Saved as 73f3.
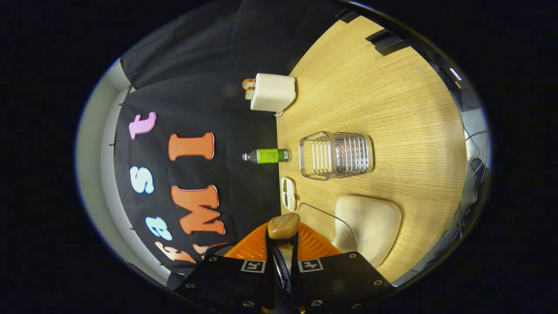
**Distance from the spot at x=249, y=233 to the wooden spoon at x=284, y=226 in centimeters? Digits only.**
84.8

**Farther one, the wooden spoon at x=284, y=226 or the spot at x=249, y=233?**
spot at x=249, y=233

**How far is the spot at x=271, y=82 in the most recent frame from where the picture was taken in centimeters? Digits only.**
39.4

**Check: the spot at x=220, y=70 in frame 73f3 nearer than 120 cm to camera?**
yes

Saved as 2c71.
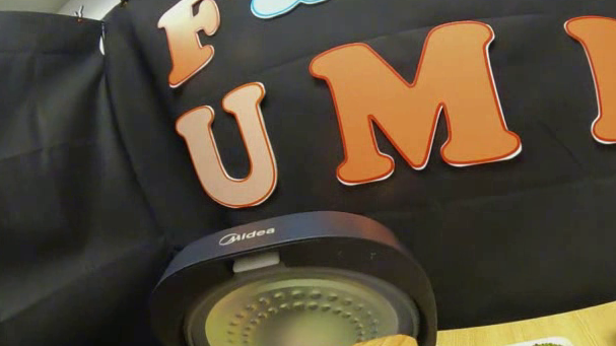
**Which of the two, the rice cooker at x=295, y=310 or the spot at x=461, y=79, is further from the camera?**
spot at x=461, y=79

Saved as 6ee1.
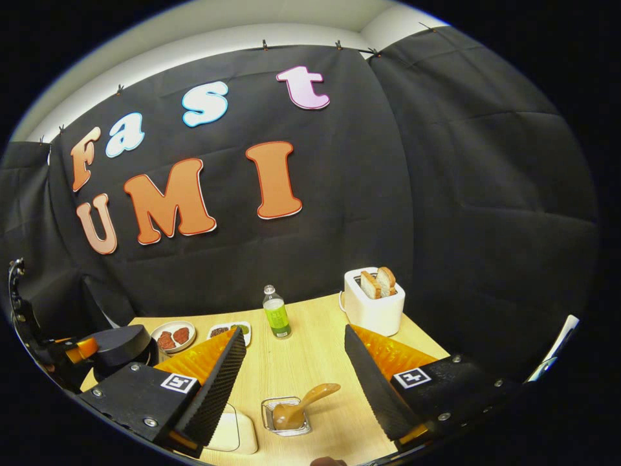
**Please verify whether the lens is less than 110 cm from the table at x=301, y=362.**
yes

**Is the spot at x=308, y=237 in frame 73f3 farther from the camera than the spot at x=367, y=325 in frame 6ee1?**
no

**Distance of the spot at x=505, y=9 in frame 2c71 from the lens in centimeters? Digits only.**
47.5

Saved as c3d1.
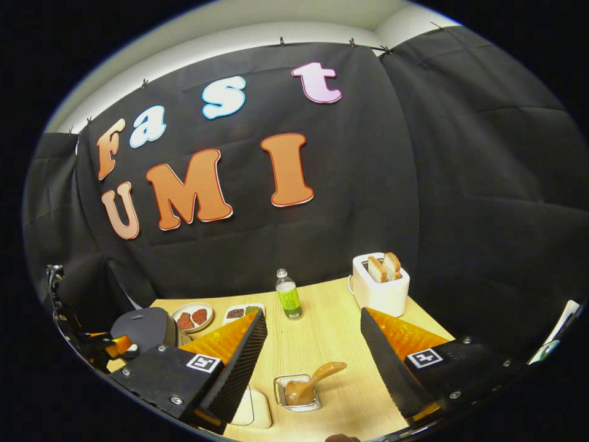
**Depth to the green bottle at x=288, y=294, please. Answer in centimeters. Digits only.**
54.3

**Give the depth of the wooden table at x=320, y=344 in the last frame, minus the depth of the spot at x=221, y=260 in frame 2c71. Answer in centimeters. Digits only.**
24.7

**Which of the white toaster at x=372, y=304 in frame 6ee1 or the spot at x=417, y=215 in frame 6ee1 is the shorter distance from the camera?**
white toaster at x=372, y=304 in frame 6ee1

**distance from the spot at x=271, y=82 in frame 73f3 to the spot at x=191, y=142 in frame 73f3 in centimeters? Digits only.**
58.5

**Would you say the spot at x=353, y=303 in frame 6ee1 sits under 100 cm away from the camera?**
yes

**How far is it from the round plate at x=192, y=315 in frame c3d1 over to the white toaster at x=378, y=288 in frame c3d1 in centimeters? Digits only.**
70.8

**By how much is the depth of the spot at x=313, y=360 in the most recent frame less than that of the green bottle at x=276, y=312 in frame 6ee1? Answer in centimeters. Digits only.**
16.6

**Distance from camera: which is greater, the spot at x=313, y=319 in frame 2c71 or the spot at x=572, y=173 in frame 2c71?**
spot at x=572, y=173 in frame 2c71

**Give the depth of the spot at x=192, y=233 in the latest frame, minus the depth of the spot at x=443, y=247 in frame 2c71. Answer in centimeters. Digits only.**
14.7

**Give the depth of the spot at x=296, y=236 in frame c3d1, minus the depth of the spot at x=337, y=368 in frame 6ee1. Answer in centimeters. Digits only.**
38.9

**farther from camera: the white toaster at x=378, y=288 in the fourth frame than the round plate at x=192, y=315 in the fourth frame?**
no

